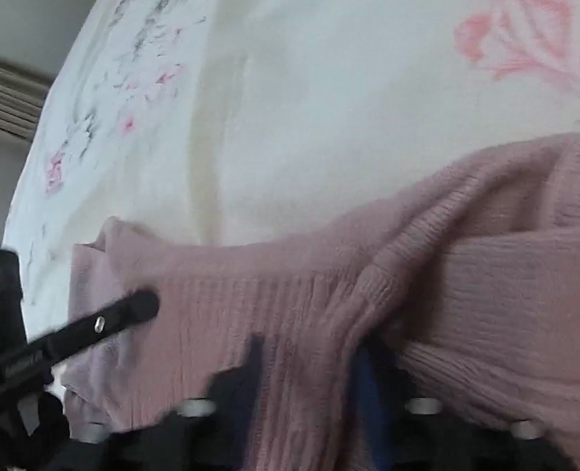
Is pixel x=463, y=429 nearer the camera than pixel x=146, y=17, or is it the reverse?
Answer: Pixel x=463, y=429
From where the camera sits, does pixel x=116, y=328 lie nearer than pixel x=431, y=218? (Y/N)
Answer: N
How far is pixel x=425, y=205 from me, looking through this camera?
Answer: 10 cm
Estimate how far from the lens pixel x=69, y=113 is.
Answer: 55 cm
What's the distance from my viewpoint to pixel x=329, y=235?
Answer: 13 cm
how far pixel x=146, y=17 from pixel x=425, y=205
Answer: 53 cm
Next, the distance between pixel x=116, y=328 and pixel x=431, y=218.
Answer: 18 cm
